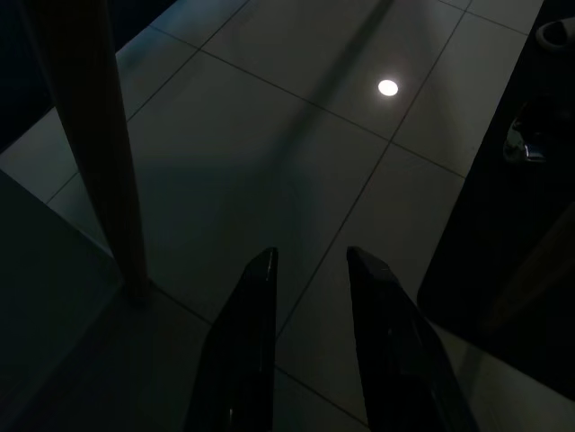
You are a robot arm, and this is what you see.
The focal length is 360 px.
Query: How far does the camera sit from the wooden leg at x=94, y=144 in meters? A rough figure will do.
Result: about 0.31 metres
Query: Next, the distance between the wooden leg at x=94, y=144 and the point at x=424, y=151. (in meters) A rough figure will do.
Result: about 0.75 metres
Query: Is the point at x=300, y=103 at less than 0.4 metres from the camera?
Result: no
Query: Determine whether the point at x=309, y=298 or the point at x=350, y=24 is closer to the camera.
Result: the point at x=309, y=298
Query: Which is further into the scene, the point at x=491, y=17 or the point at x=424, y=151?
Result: the point at x=491, y=17
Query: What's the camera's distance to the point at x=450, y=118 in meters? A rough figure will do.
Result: about 0.90 metres
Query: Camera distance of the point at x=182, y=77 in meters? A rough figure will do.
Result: about 0.92 metres
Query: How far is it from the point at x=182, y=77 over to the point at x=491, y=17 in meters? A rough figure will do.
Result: about 0.90 metres
